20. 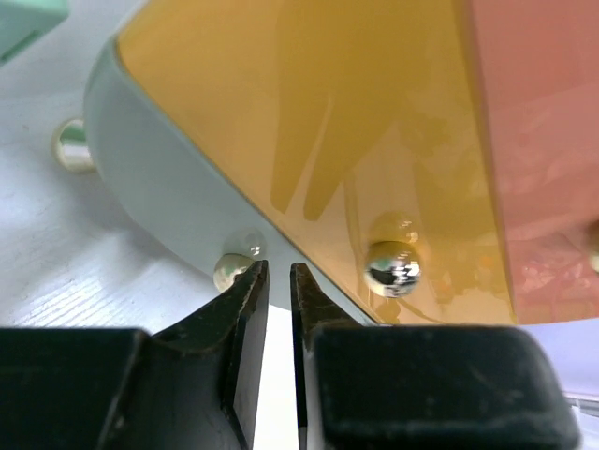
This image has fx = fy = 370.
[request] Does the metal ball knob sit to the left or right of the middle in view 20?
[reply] right
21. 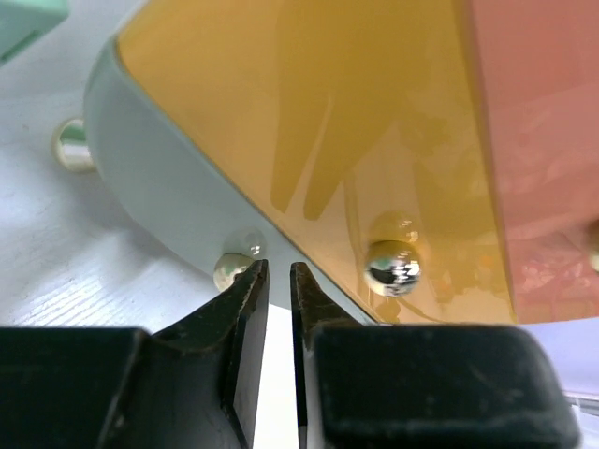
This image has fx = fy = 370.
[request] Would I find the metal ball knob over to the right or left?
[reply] right
